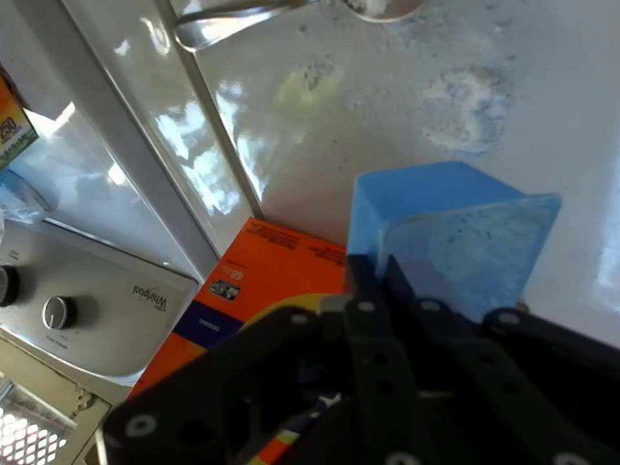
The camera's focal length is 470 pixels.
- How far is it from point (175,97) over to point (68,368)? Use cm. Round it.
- My estimate is 87cm.
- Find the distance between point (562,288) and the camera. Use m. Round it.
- I'd estimate 0.29m.
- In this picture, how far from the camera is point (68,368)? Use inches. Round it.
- The camera is 39in from point (68,368).
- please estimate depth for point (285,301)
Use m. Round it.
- Maybe 0.35m.
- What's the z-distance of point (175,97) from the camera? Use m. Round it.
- Estimated at 0.32m.
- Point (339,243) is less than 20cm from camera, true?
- No
